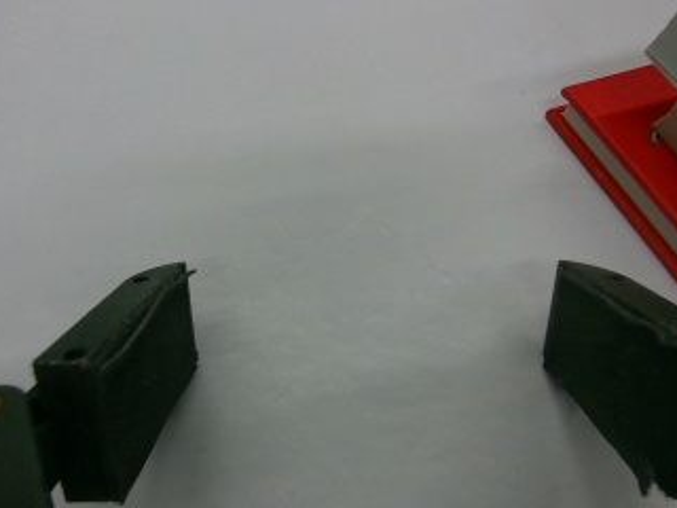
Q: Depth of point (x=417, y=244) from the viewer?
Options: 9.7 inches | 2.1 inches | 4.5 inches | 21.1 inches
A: 4.5 inches
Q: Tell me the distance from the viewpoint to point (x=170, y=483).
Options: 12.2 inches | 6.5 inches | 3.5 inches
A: 3.5 inches
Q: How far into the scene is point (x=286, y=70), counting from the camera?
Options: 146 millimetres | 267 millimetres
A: 146 millimetres
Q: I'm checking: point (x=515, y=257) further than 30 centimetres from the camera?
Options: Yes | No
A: No
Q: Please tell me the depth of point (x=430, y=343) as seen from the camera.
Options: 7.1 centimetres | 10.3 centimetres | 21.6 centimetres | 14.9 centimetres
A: 10.3 centimetres
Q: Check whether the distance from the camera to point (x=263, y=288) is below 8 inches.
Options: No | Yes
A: Yes
